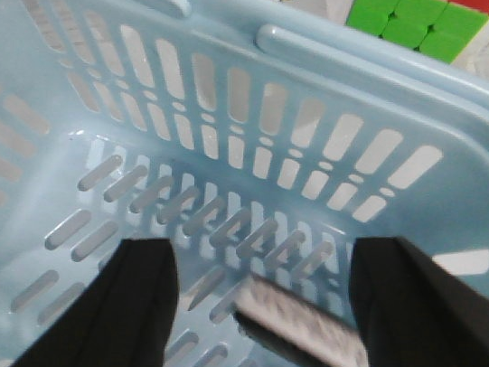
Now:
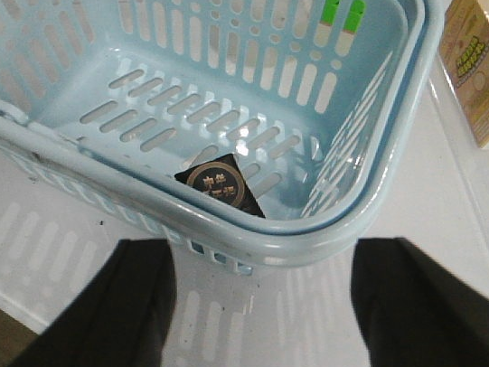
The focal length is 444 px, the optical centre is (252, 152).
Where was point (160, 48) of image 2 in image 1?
[139, 130]
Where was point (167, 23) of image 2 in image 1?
[144, 113]
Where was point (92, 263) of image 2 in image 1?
out of view
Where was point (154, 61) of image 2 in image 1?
[133, 143]
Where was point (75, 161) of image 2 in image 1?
out of view
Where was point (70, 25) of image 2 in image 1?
[8, 131]
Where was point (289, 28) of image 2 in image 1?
[318, 150]
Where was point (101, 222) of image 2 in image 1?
out of view
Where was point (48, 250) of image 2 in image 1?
out of view
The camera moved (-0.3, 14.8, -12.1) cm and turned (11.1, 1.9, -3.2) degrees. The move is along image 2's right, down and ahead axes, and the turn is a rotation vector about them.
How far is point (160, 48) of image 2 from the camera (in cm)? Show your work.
Same point in image 1: (139, 130)
Lens distortion: small
Without the rotation = (139, 130) rotated by (-11.1, -1.9, 3.2) degrees = (121, 210)
Shift in y = 210 - 48 = 162 px
Pixels from centre = 210 - 152 = 58 px
Depth = (focal length * move down - pixels from centre * move ahead) / shift = (444 * 14.8 - 58 * (-12.1)) / 162 = (6571.2 - (-701.8)) / 162 = 7273 / 162 = 44.9 cm
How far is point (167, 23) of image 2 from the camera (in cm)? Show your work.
Same point in image 1: (144, 113)
Lens distortion: small
Without the rotation = (144, 113) rotated by (-11.1, -1.9, 3.2) degrees = (128, 193)
Shift in y = 193 - 23 = 170 px
Pixels from centre = 193 - 152 = 41 px
Depth = (focal length * move down - pixels from centre * move ahead) / shift = (444 * 14.8 - 41 * (-12.1)) / 170 = (6571.2 - (-496.1)) / 170 = 7067.3 / 170 = 41.6 cm
